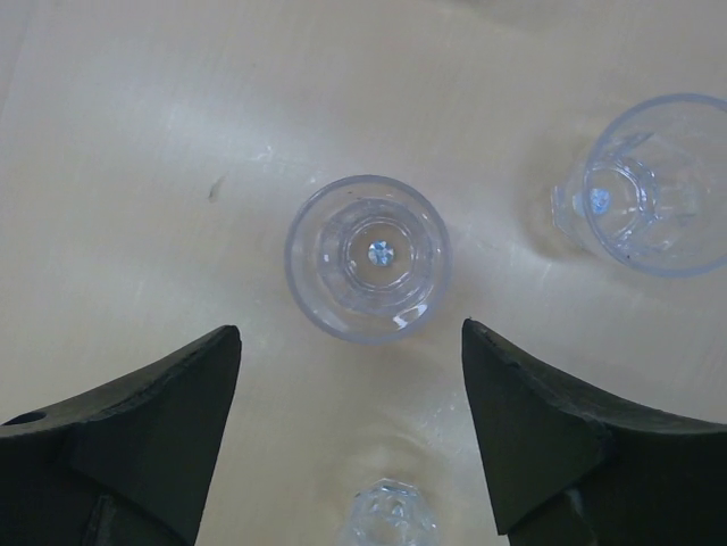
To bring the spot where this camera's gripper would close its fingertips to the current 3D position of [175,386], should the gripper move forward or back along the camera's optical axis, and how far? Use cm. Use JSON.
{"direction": "back", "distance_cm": 5.1}

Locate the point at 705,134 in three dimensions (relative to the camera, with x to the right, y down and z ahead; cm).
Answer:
(14.3, -6.0, 18.7)

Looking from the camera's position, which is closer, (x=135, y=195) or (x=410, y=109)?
(x=410, y=109)

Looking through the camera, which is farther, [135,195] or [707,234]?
[135,195]

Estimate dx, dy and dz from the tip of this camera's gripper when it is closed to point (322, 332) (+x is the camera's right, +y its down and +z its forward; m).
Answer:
(-0.019, 0.012, 0.097)

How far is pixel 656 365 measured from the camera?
8.97 inches

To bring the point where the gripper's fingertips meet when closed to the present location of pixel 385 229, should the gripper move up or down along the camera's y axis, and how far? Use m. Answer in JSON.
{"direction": "up", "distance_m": 0.044}

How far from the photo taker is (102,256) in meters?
0.26

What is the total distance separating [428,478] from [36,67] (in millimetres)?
320

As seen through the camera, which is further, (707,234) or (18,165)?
(18,165)

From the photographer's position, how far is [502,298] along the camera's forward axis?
0.768 feet

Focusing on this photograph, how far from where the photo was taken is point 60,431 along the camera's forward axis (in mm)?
64

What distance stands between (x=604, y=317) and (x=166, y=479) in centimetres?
21.4

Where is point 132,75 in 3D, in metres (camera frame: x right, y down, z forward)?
(-0.130, -0.112, 0.248)

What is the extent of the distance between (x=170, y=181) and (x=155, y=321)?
0.263 ft

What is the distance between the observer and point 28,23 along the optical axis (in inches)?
9.96

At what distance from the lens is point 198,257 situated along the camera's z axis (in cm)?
25.1

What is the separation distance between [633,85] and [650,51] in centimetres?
1.8

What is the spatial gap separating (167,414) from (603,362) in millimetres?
215

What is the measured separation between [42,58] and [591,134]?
30.4 centimetres

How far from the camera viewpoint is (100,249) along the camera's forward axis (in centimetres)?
25.8

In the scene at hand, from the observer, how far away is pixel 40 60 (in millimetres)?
254

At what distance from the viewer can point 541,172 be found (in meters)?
0.23

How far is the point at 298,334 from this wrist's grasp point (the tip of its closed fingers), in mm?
105

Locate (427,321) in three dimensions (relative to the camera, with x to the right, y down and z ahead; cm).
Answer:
(3.3, 2.4, 24.0)
